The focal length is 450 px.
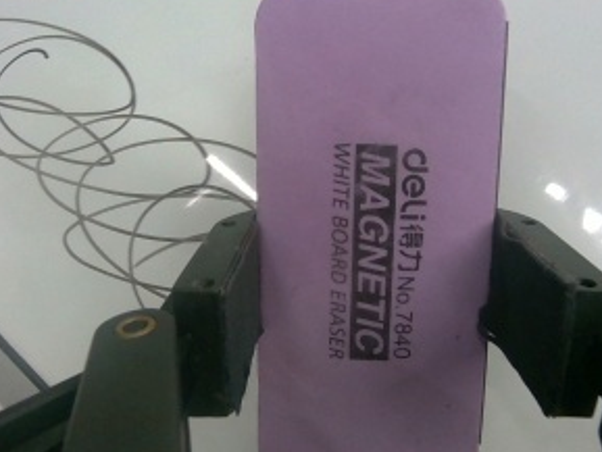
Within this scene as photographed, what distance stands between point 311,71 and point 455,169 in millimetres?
32

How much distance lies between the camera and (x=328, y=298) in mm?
90

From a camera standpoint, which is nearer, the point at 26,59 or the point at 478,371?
the point at 478,371

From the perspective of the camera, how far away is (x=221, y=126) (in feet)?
0.483

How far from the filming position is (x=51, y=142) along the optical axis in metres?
0.163

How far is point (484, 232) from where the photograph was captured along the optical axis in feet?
0.277

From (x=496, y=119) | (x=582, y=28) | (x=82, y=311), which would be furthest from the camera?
(x=82, y=311)

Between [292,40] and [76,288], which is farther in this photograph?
[76,288]

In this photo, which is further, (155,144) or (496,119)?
(155,144)

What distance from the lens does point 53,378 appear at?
15.5cm

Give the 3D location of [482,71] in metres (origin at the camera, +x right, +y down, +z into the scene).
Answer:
(0.033, -0.028, 0.080)

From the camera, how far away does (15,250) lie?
0.533ft

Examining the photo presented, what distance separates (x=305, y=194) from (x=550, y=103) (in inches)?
3.75

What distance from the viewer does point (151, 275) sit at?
5.89 inches

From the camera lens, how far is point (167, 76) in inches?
6.04

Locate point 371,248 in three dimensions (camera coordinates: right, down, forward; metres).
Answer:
(0.014, 0.004, 0.086)

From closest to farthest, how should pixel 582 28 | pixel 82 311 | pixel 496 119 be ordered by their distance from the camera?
pixel 496 119 → pixel 582 28 → pixel 82 311

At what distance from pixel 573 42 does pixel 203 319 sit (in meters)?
0.139

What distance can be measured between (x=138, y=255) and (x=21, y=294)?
0.148 ft

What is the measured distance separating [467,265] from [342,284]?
0.025 m

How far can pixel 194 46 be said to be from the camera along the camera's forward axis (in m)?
0.152

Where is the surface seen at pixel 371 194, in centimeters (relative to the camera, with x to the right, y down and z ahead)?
(1.3, -0.6, 8.5)

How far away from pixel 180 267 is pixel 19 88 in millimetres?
91
